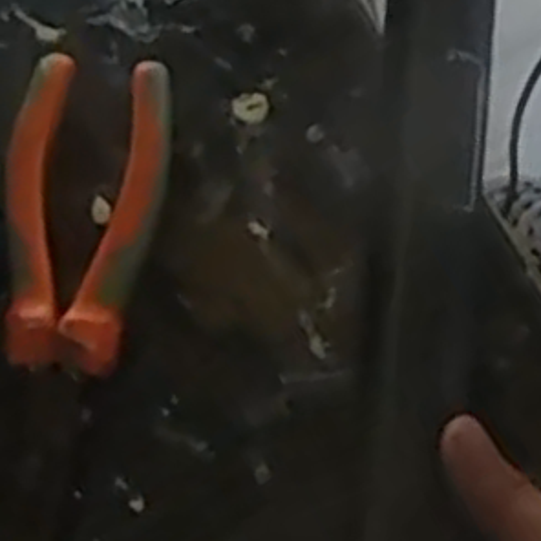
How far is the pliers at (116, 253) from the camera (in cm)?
41.3
